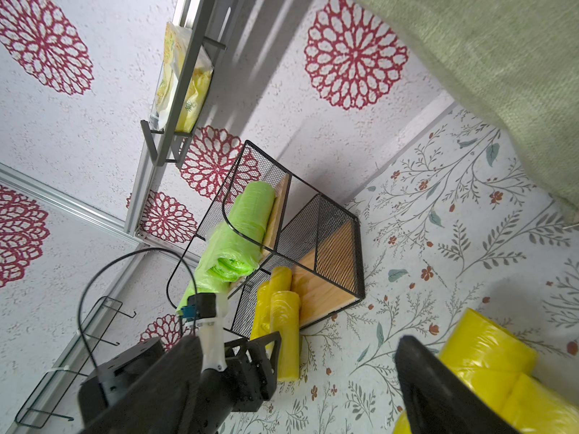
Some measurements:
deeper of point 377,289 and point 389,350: point 377,289
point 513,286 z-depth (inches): 8.4
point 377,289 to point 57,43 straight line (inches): 27.3
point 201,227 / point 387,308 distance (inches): 17.2
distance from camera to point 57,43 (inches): 18.0
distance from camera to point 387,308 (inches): 12.8
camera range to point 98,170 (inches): 25.9
